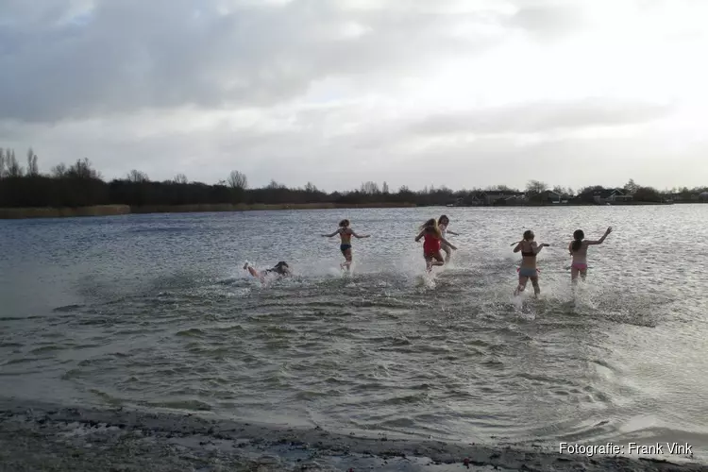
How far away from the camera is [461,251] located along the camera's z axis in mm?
23484

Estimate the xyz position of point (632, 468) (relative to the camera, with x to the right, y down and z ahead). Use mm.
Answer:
(1994, 1669, 3891)

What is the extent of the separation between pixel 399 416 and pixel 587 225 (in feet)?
161

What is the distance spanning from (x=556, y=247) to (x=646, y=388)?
20.5 metres

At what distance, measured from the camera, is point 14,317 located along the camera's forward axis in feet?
35.2

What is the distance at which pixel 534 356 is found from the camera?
7152 mm

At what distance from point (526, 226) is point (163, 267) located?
3644cm

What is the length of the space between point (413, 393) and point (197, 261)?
17104 mm

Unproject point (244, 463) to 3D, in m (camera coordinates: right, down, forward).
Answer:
(-0.81, 1.69, 4.04)

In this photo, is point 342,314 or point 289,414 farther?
point 342,314

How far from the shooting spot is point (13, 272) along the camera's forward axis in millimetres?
19047

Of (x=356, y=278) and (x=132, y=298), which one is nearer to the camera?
(x=132, y=298)

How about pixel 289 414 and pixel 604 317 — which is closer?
pixel 289 414

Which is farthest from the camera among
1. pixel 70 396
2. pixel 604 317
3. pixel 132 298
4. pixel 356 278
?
pixel 356 278

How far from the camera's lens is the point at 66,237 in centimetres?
3828

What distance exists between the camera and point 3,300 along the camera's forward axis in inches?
513

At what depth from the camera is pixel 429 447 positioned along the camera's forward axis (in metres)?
4.33

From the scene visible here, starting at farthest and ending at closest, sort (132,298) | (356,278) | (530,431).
1. (356,278)
2. (132,298)
3. (530,431)

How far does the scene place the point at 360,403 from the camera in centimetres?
548

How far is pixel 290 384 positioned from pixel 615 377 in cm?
374

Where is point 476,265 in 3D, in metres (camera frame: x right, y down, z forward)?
(4.06, 0.99, 18.03)

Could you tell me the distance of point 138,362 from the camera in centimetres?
715

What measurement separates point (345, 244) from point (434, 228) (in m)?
3.23
